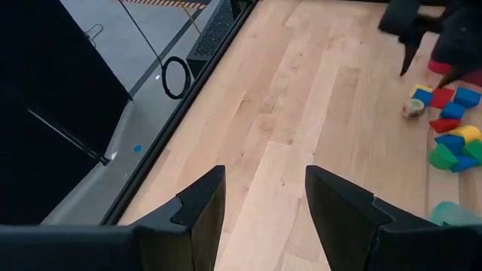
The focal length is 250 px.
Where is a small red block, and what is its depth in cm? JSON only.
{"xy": [442, 125], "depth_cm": 45.3}
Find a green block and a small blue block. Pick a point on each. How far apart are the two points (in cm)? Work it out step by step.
Green block: at (442, 159), depth: about 40.9 cm
Small blue block: at (453, 111), depth: about 45.3 cm
Difference across the image: about 10.2 cm
Depth difference = 45.3 - 40.9 = 4.4 cm
Straight-line distance = sqrt(difference across the image^2 + depth difference^2) = sqrt(10.2^2 + 4.4^2) = 11.1 cm
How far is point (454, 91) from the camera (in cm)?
49.6
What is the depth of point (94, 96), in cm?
150.7
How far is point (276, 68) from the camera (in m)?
0.609
